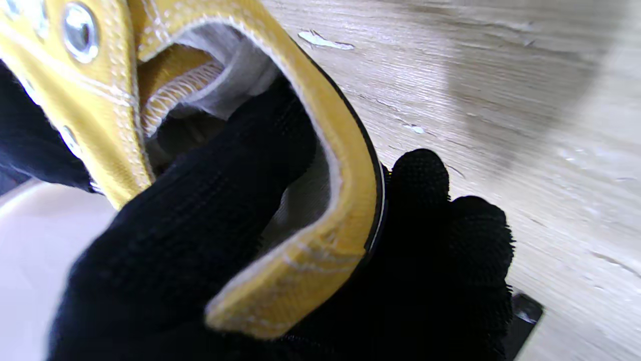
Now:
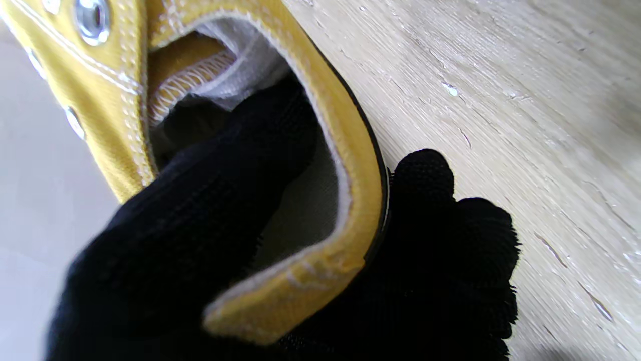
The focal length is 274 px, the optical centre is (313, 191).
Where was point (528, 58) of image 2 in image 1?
[476, 73]
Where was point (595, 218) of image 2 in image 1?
out of view
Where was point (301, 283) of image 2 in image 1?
moved
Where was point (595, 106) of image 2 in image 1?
[580, 93]
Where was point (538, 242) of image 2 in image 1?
[601, 262]
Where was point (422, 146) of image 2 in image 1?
hidden
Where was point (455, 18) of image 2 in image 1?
[386, 63]
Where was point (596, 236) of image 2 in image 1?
out of view
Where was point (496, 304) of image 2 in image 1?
on the gripper
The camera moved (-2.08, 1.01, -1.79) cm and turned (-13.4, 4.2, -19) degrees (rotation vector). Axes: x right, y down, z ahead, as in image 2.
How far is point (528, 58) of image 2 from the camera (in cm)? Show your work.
Same point in image 1: (476, 73)
Lens distortion: small
With the camera's turn undone = (476, 73) rotated by (13.4, -4.2, 19) degrees = (508, 61)
Disparity in x = 508 − 528 = -20 px
Pixels from centre = 508 − 313 = 195 px
Depth = (focal length × move right − pixels from centre × move ahead) ÷ disparity = (274 × (-2.08) − 195 × (-1.79)) ÷ (-20) = (-569.92 − (-349.05)) ÷ (-20) = -220.87 ÷ (-20) = 11.0 cm
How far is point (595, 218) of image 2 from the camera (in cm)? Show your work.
Same point in image 1: out of view, so can't triangulate
Depth by eye ≈ 11.1 cm
